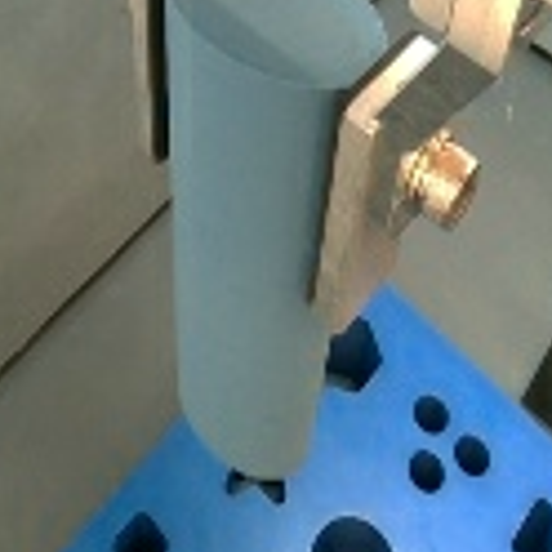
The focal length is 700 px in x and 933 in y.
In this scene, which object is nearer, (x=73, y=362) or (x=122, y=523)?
(x=122, y=523)

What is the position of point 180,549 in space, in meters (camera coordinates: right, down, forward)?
(-0.048, 0.103, 0.341)

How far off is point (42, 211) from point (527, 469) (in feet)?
1.027

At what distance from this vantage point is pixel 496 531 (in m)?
0.358

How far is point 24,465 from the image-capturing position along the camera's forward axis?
40.8 centimetres

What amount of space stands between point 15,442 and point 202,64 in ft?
1.108

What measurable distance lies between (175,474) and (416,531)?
0.410 ft

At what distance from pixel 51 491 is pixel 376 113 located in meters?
0.340

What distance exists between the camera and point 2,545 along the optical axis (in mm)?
384

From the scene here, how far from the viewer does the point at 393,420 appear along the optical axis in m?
0.384

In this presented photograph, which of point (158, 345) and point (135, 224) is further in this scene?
point (135, 224)

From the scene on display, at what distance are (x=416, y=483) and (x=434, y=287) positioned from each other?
130mm

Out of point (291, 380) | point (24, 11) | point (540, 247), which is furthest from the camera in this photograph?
point (540, 247)

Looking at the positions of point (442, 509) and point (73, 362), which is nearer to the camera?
point (442, 509)

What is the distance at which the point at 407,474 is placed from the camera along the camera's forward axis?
1.214 ft

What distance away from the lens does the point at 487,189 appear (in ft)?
1.770

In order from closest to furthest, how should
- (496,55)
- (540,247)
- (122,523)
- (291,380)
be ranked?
(496,55), (291,380), (122,523), (540,247)

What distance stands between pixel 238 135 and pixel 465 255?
40.0 cm

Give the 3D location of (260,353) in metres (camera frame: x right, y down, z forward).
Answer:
(-0.004, 0.014, 0.163)

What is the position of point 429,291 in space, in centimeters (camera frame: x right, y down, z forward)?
(10.4, 0.9, 49.1)

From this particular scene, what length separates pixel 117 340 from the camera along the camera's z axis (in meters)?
0.455

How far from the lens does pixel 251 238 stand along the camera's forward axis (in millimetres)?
145

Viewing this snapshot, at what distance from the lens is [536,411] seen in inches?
17.77
